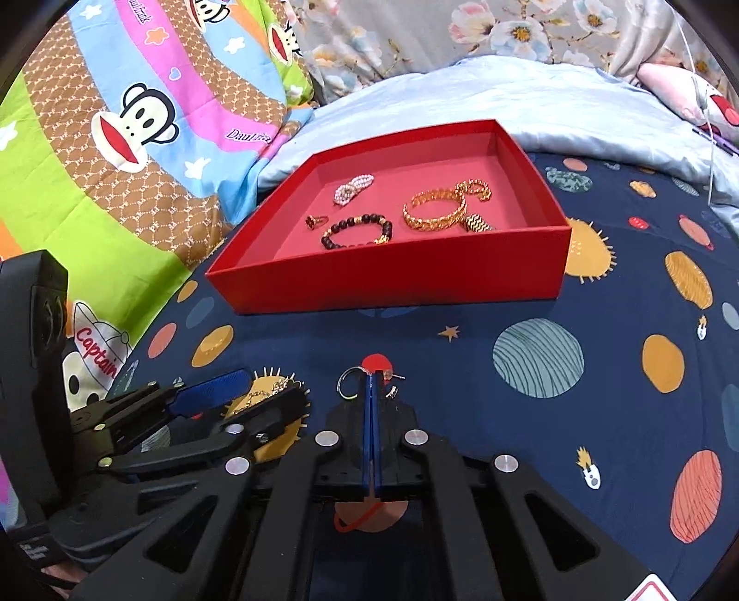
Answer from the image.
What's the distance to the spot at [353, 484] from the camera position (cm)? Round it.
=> 6
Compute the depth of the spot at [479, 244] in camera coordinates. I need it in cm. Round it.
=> 13
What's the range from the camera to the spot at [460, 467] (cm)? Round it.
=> 6
